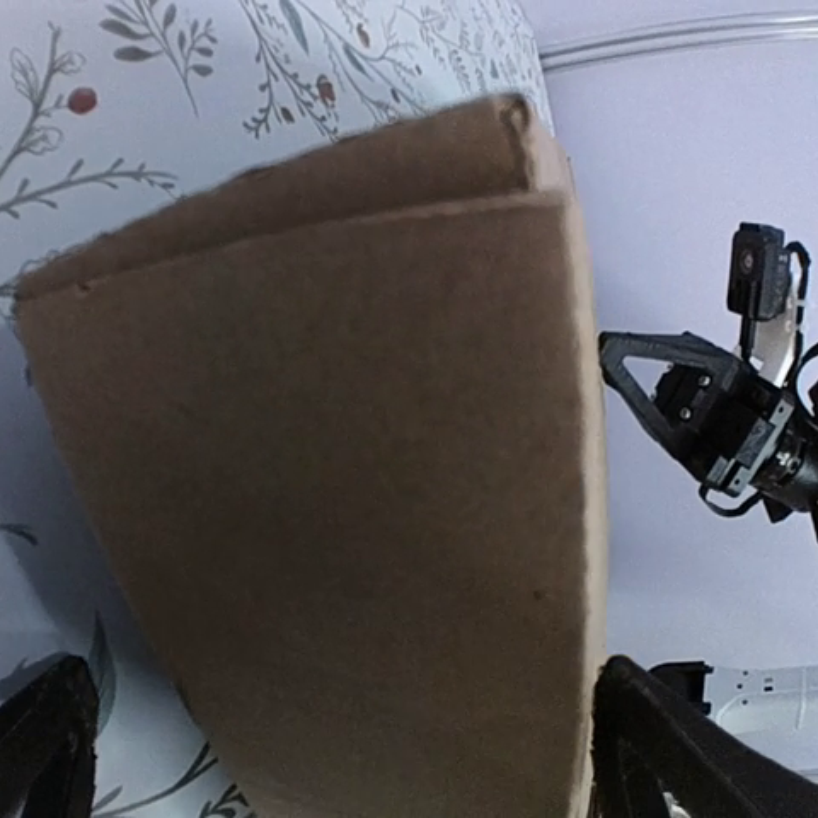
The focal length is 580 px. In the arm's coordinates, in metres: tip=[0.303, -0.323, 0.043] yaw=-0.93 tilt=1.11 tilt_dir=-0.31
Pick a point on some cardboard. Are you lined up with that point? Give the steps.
Cardboard: at (319, 384)
Where the gripper would land, going straight down: (344, 701)
Error right in the picture ≈ -0.033 m
Error up in the picture ≈ 0.050 m
Picture right, in the arm's axes = (cos(yaw), sin(yaw)) = (cos(-0.93), sin(-0.93)) = (0.598, -0.802)
Picture up, in the arm's axes = (-sin(yaw), cos(yaw)) = (0.802, 0.598)
Move = error right × picture right + error up × picture up = -0.033 × (0.598, -0.802) + 0.050 × (0.802, 0.598) = (0.020, 0.056) m
Target = tip + move = (0.303, -0.323) + (0.020, 0.056) = (0.323, -0.267) m
Distance to move = √(0.020² + 0.056²) = 0.059 m
Lined up (within 0.02 m)? 0.059 ≥ 0.02, so no
